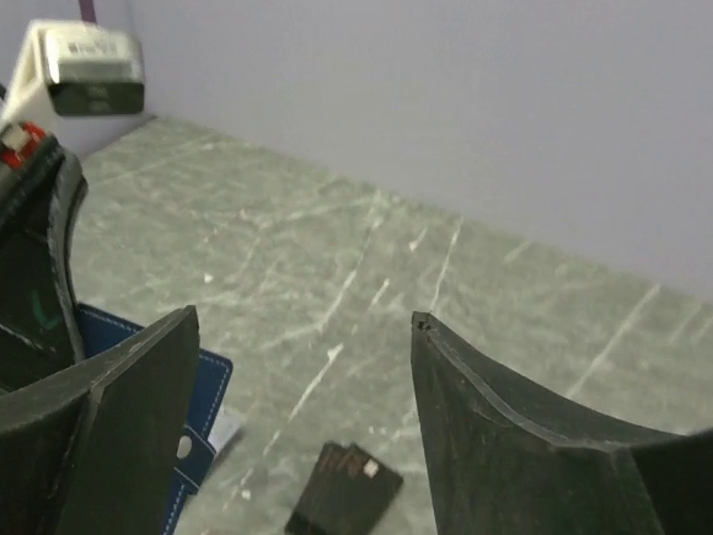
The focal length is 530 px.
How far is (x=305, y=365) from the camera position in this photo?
0.531 metres

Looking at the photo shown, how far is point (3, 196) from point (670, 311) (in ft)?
2.128

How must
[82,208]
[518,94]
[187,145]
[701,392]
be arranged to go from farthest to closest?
1. [187,145]
2. [82,208]
3. [518,94]
4. [701,392]

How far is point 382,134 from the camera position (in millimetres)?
711

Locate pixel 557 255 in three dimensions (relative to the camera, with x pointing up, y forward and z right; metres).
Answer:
(0.016, 0.678, 0.248)

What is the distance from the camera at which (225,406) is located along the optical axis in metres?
0.492

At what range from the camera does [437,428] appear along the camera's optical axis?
0.376ft

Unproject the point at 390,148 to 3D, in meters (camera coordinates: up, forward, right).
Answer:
(0.160, 0.717, 0.044)

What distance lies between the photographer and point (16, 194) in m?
0.211

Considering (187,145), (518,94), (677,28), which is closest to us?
(677,28)

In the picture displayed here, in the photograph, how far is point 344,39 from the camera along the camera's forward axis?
2.146 feet

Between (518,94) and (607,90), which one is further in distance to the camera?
(518,94)

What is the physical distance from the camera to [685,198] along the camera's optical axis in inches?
22.64

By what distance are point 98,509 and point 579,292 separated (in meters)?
0.623

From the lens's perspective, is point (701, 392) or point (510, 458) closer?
point (510, 458)

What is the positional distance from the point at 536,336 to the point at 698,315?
196 mm

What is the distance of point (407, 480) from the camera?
45.5cm

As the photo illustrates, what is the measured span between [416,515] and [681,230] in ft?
1.381

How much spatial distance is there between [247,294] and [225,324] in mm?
47

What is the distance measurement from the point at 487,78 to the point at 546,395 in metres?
0.570

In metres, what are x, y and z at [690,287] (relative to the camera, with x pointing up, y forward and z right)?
(-0.022, 0.633, 0.381)

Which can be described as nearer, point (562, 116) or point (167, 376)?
point (167, 376)

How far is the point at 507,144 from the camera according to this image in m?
0.634
